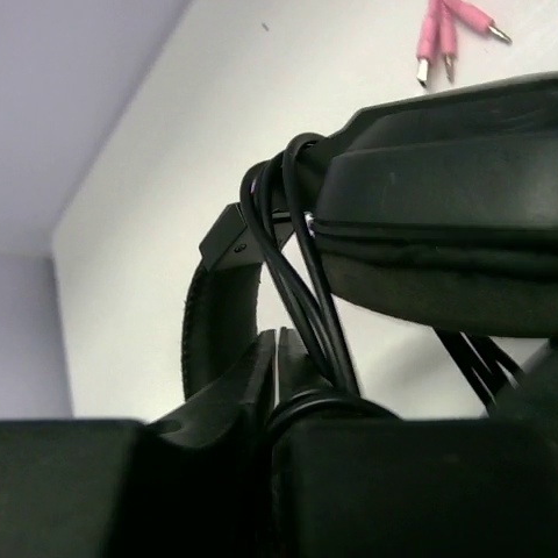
Camera view: the pink plug at (x=473, y=18) left or right of the gripper? Use a full sentence.
Answer:
With the gripper as reference, the pink plug at (x=473, y=18) sits to the right.
Find the distance between the pink plug at (x=473, y=18) and the camera. Use a full sentence.
Answer:
The distance between the lens and the pink plug at (x=473, y=18) is 252 mm.
